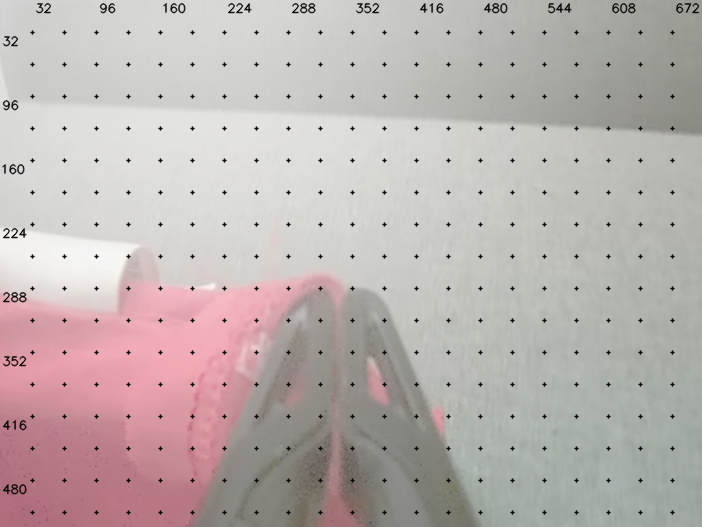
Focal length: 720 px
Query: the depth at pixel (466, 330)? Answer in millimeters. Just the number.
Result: 207
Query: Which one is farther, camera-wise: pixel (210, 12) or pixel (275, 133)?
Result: pixel (210, 12)
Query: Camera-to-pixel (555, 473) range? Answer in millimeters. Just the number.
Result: 177
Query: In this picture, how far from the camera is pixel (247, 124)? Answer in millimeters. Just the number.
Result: 302
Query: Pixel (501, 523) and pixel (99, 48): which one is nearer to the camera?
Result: pixel (501, 523)
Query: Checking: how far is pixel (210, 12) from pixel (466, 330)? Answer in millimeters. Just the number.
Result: 305
